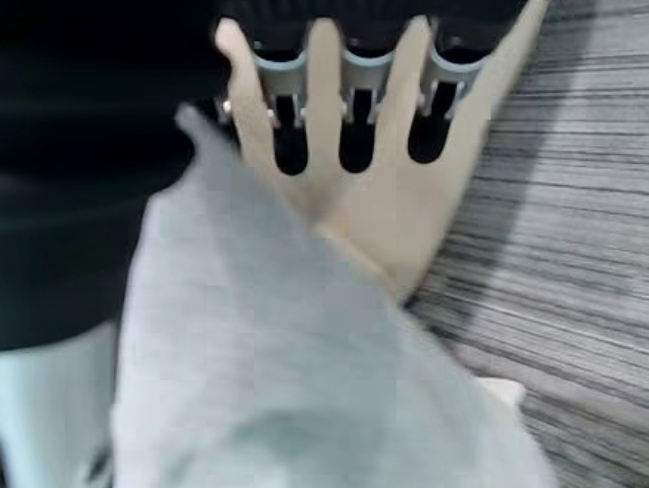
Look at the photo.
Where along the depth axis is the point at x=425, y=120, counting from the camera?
The depth is 0.159m.
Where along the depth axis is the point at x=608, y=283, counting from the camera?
The depth is 0.386m.
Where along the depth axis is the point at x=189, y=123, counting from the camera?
The depth is 0.120m.
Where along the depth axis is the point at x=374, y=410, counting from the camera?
The depth is 0.131m.
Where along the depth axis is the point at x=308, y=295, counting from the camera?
The depth is 0.130m.
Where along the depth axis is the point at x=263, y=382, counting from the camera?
The depth is 0.115m.
